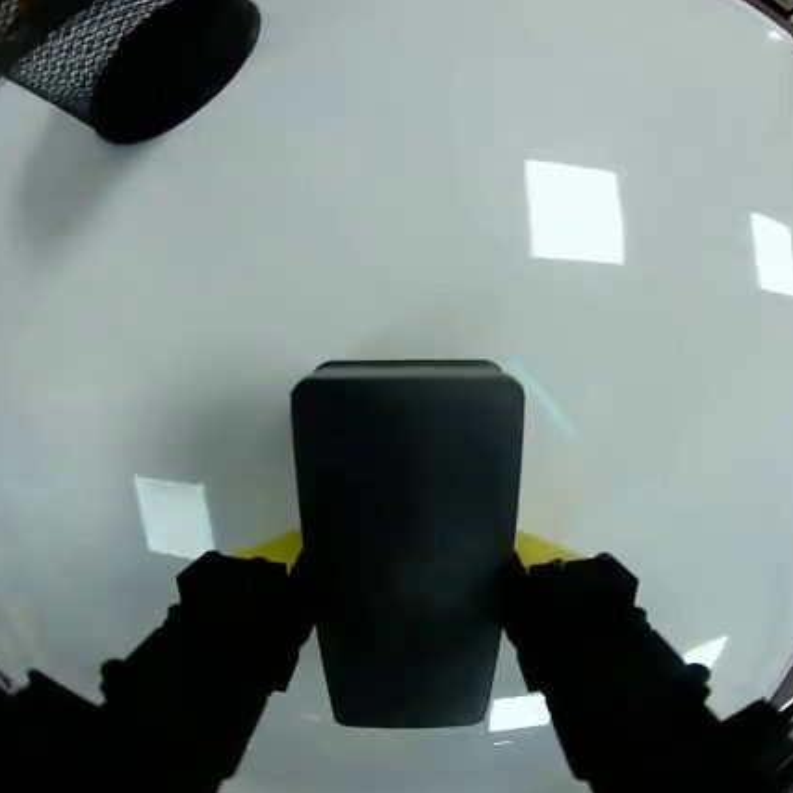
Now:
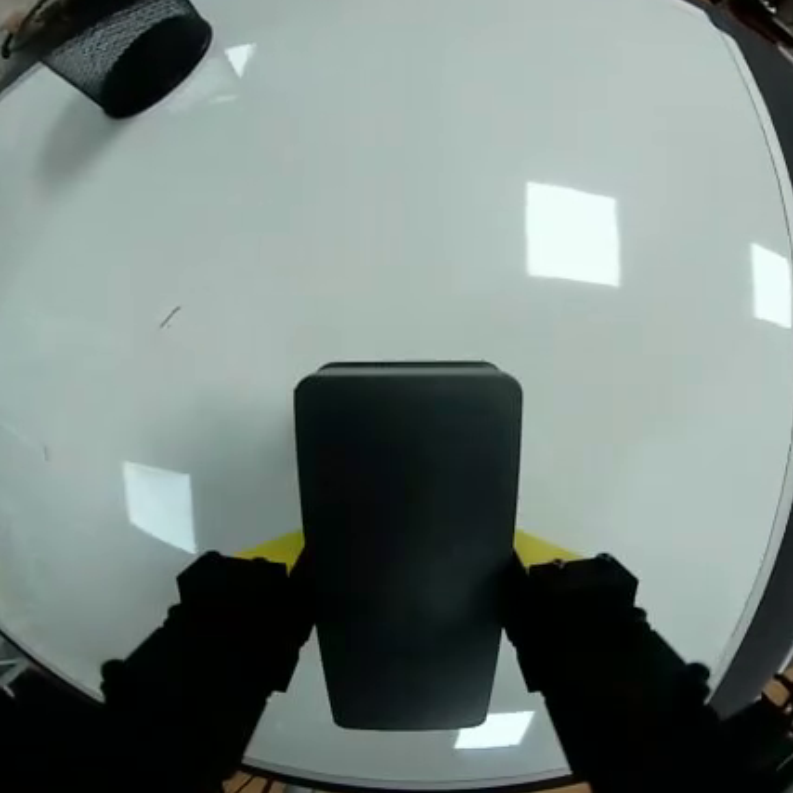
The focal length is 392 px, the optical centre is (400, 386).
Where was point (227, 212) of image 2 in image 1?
[364, 317]
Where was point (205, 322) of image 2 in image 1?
hidden
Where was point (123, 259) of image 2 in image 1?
[183, 379]
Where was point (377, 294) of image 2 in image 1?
[591, 439]
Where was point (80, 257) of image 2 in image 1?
[106, 366]
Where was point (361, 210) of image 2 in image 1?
[569, 326]
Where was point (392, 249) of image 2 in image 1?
[607, 381]
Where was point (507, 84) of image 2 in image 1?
[689, 144]
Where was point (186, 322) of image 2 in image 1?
hidden
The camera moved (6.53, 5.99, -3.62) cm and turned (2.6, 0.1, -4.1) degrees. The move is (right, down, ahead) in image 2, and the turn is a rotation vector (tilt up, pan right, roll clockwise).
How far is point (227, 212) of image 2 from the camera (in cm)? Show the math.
In image 1: (364, 317)
Lens distortion: too large to triangulate
Depth by eye: about 14.5 cm
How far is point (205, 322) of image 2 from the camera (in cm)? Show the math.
In image 1: hidden, so can't triangulate
Depth by eye: about 14.8 cm
